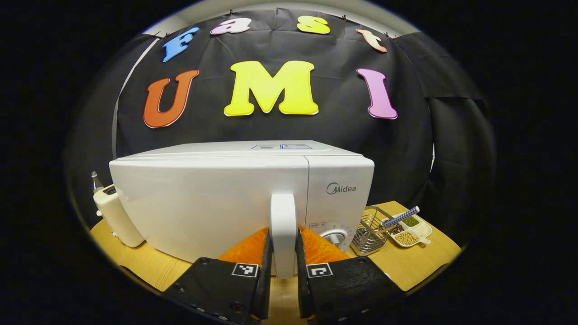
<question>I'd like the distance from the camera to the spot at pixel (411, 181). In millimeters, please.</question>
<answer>508 millimeters</answer>
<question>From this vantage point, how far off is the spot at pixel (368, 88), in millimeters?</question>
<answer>479 millimeters</answer>
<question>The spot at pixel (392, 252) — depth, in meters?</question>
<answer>0.208 meters</answer>
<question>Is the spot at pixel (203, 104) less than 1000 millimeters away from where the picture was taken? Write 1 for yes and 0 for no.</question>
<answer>1</answer>
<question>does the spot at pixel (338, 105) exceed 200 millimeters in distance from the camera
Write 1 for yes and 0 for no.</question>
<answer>1</answer>
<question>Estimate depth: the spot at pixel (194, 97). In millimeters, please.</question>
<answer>415 millimeters</answer>
